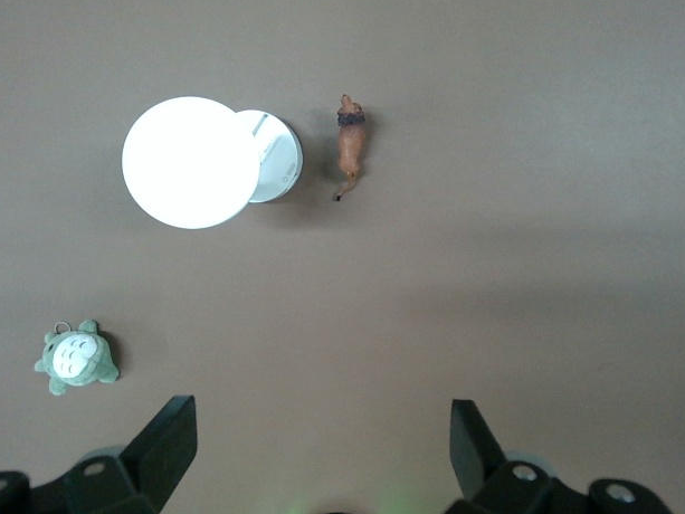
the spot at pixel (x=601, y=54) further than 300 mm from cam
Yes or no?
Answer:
yes
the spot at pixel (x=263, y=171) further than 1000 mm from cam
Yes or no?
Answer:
no
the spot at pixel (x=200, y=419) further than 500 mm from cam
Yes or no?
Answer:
yes
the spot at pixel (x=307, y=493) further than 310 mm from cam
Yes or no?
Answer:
yes
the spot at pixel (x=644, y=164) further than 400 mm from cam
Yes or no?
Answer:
yes
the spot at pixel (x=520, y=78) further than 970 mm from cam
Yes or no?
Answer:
no
